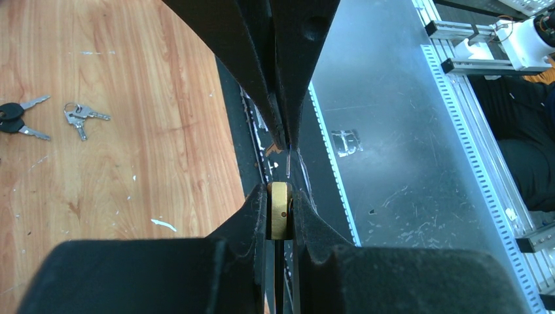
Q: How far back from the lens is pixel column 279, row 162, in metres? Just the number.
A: 0.444
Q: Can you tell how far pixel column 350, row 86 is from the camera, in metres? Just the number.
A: 0.548
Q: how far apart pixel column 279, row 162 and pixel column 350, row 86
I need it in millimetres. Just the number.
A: 226
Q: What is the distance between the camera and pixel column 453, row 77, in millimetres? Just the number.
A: 684
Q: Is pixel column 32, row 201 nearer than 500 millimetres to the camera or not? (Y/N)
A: Y.
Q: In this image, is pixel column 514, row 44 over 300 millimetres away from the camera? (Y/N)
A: Y.
